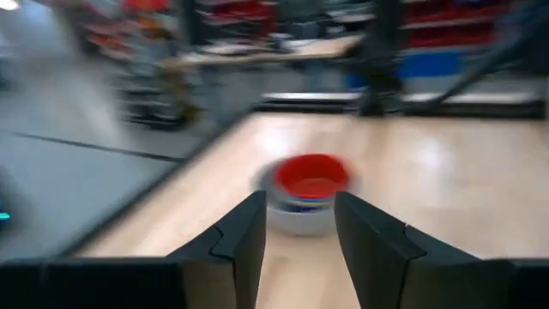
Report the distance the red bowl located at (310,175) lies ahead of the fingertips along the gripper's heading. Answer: 334 millimetres
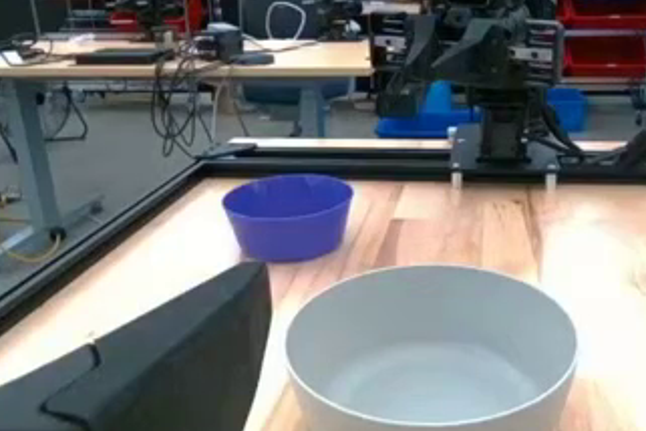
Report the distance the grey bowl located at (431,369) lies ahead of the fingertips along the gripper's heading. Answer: 247 millimetres
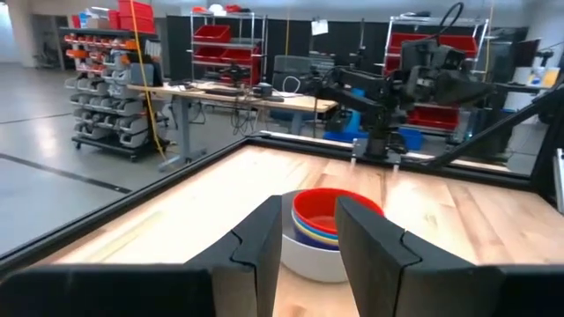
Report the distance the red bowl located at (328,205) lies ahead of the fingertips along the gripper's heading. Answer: 269 millimetres
